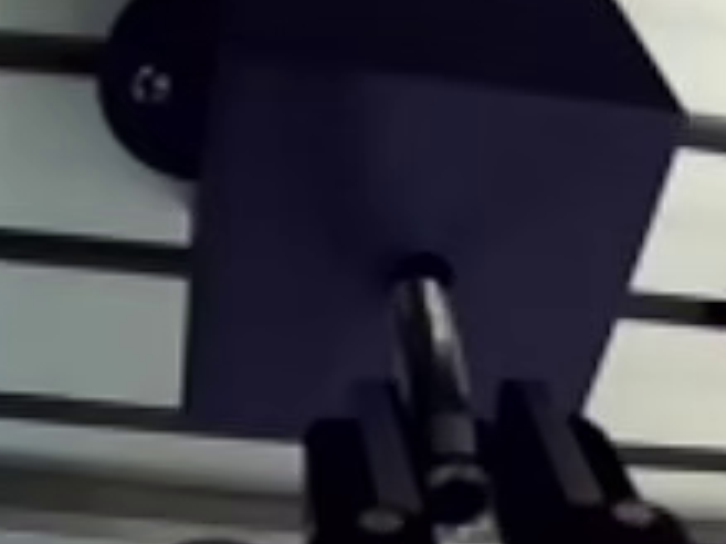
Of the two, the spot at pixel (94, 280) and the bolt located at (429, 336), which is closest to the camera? Should be the bolt located at (429, 336).
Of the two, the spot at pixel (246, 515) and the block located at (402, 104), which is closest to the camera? Should be the block located at (402, 104).
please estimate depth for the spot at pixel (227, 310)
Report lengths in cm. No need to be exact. The spot at pixel (227, 310) sits about 21 cm away.
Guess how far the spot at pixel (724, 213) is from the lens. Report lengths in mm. Close to 298 mm.
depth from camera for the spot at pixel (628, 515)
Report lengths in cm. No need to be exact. The depth is 14 cm.
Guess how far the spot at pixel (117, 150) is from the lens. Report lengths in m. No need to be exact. The depth is 0.27 m.
